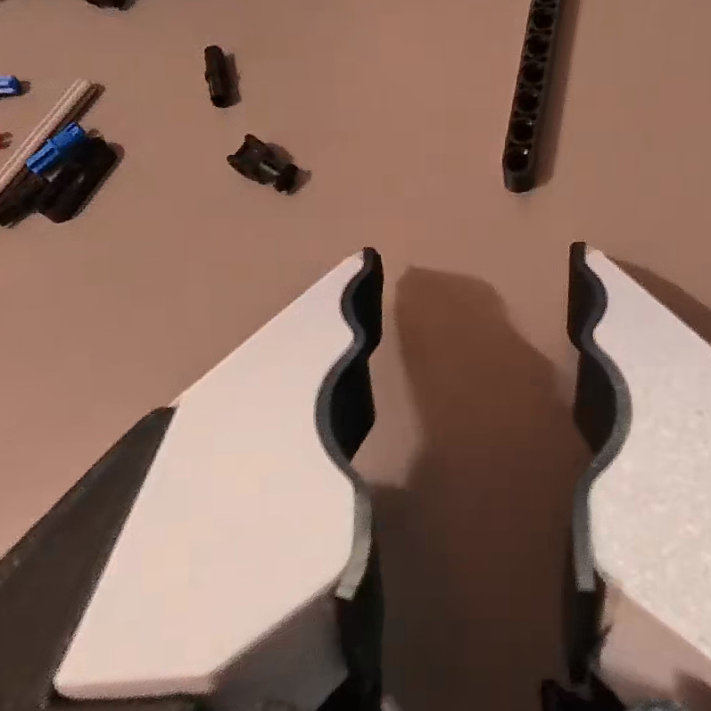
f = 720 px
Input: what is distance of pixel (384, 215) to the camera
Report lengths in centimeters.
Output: about 16.9 centimeters
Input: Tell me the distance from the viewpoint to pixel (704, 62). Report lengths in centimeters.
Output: about 16.1 centimeters
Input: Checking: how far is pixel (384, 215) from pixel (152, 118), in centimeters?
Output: about 6.9 centimeters
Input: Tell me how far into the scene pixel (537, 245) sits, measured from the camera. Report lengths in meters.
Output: about 0.158 meters
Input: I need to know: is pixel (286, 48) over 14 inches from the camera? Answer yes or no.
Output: no
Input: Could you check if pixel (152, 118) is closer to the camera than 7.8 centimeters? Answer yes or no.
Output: no
